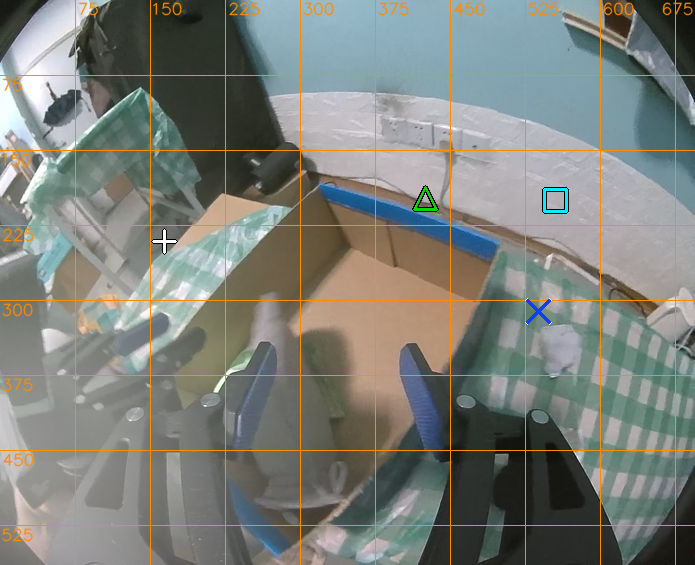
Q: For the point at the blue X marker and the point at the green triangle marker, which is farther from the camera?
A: the point at the green triangle marker
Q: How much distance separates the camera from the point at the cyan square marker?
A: 542 mm
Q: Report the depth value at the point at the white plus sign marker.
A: 1172 mm
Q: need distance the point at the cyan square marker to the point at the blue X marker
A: 531 mm
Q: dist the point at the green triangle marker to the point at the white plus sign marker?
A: 1240 mm
